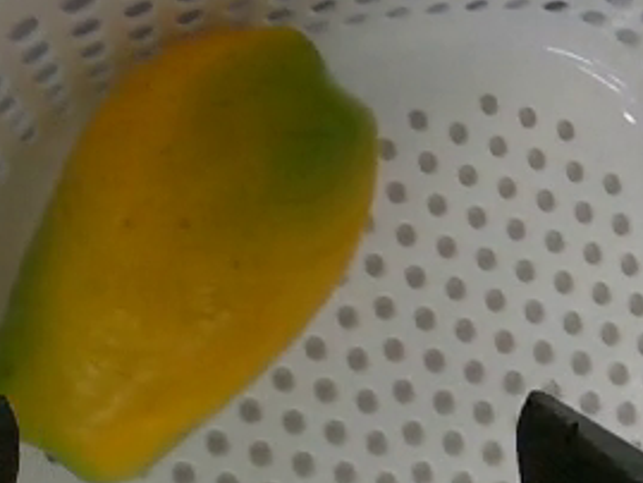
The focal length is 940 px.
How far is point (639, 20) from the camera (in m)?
0.229
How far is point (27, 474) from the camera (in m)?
0.231
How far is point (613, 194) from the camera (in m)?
0.257
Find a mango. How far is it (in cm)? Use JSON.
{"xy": [206, 214], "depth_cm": 18.7}
